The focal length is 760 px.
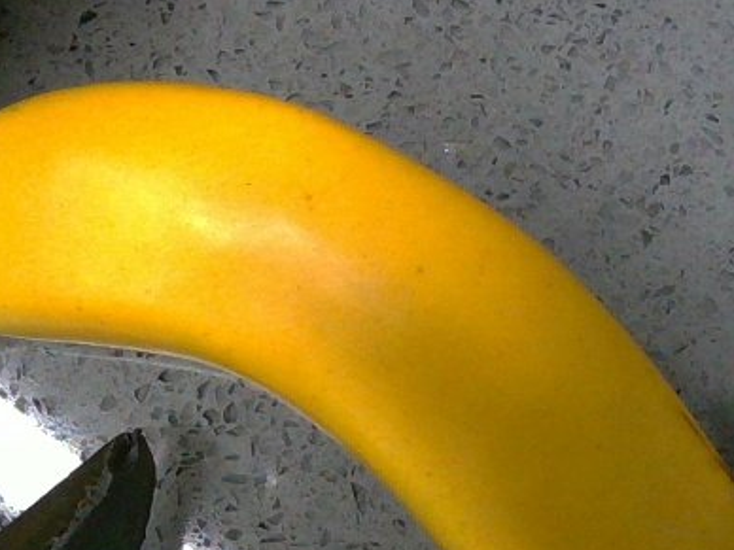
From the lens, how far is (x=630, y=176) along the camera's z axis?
0.438 feet

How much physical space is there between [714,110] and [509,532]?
96 mm

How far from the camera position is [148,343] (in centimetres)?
9.2

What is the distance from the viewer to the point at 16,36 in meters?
0.13

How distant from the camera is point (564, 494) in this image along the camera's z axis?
0.08 meters

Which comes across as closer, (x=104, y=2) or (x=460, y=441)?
(x=460, y=441)

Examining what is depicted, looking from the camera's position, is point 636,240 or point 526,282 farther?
point 636,240

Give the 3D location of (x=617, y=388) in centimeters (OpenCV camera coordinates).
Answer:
(2.7, 1.2, 8.0)

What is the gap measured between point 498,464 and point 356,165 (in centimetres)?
3.6

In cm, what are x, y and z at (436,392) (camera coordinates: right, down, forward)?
(0.7, 1.2, 7.9)

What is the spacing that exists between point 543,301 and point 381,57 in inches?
2.71

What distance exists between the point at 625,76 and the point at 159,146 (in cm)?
9.0

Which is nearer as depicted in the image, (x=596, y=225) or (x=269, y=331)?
(x=269, y=331)

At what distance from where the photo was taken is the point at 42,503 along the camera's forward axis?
0.08 meters

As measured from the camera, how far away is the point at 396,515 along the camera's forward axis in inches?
4.66

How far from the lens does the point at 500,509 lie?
7.8cm

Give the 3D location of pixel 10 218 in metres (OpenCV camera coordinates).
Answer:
(-0.044, -0.007, 0.093)

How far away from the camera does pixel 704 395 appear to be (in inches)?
4.96

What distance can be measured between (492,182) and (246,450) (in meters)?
0.06

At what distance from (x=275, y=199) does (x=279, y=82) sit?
0.180ft

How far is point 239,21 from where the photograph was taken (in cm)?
13.4
